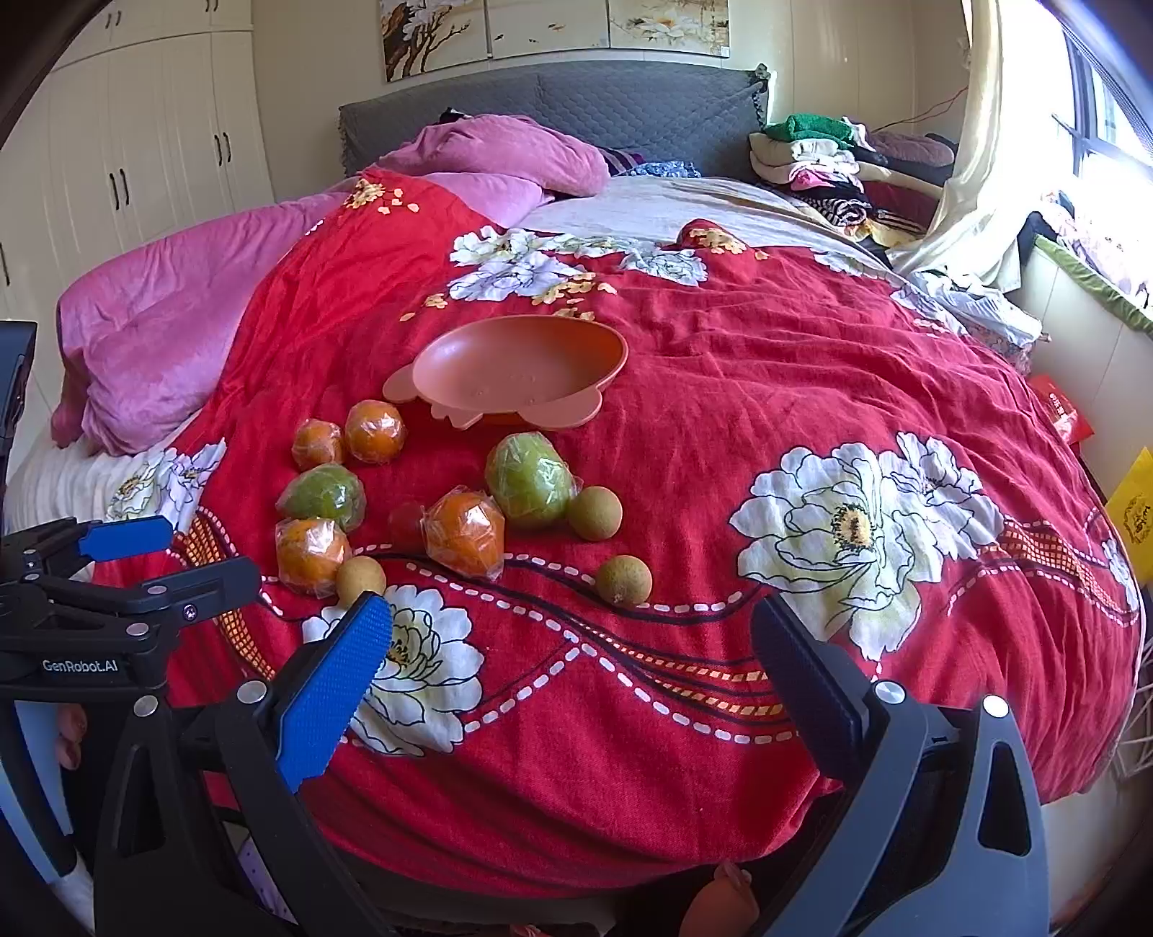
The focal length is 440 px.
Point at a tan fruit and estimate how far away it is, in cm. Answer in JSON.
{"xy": [622, 577], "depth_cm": 18.0}
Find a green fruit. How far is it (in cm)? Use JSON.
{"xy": [530, 479], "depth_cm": 20.9}
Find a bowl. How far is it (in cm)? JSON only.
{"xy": [542, 372], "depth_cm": 31.9}
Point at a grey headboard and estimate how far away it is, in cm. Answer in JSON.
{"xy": [662, 109], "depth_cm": 145.5}
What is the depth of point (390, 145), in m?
1.624
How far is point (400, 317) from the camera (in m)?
0.410
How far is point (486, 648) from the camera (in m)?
0.173
